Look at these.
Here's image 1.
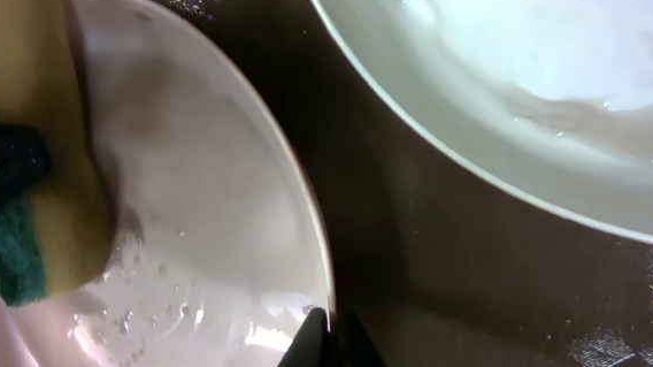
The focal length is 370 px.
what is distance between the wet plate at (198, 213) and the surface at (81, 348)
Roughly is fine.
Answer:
3in.
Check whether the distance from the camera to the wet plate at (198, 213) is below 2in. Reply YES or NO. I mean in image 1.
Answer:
NO.
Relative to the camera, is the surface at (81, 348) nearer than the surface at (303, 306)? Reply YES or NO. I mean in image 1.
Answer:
NO.
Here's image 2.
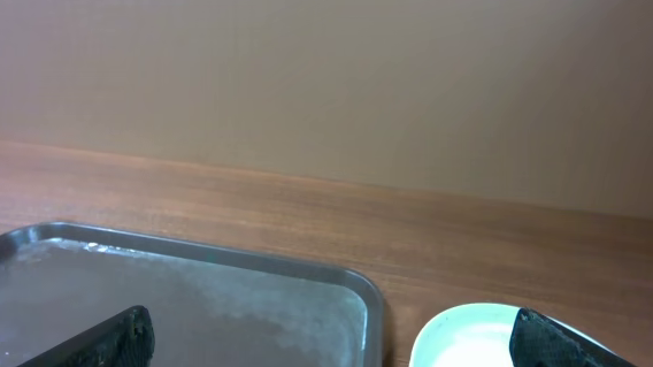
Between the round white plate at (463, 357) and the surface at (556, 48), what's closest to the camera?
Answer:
The round white plate at (463, 357).
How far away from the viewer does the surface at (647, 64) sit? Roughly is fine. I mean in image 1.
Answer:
3in.
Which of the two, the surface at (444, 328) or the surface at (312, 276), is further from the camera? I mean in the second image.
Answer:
The surface at (312, 276).
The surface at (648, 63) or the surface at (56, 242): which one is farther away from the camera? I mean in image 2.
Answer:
The surface at (648, 63).
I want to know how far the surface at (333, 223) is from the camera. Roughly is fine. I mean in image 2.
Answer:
20in.
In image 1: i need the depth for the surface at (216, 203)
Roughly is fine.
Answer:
5in.
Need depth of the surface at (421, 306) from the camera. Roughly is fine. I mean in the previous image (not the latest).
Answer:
4in.
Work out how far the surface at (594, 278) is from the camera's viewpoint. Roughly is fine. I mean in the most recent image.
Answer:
17in.
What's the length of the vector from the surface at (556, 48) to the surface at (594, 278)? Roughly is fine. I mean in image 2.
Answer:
12in.
